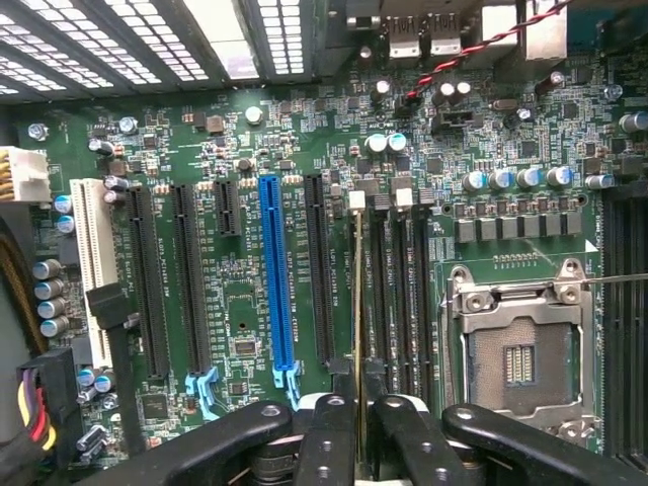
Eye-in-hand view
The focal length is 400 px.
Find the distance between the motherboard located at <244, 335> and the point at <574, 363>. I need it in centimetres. 16.5
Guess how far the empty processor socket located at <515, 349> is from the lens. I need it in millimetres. 196
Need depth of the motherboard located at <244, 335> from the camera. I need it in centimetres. 19.5
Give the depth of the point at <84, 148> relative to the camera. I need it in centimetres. 18.5
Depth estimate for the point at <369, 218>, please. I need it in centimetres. 18.8
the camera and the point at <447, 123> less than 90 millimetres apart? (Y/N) N
